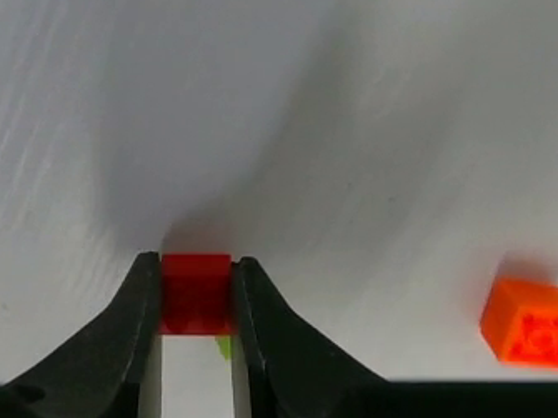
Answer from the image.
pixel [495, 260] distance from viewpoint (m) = 0.16
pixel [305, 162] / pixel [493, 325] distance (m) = 0.06
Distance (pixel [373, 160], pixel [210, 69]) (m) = 0.04
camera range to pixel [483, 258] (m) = 0.16
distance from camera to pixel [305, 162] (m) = 0.15
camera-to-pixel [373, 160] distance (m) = 0.15
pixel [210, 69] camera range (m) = 0.14
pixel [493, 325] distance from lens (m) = 0.16
